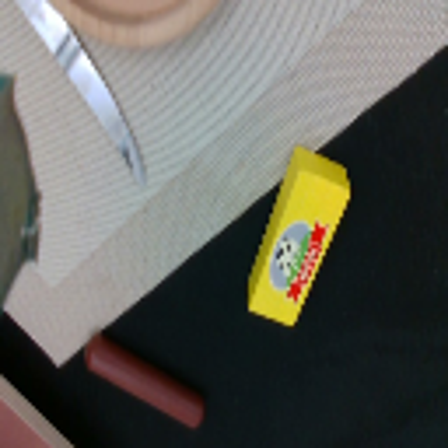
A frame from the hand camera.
Operator: Should a centred tool travel away from or towards the left side of the frame to grab the yellow block at x=313, y=197?
Robot: away from
Operator: If this photo were rotated a quarter turn clockwise, which part would the yellow block at x=313, y=197 end up in, top or bottom?
Robot: bottom
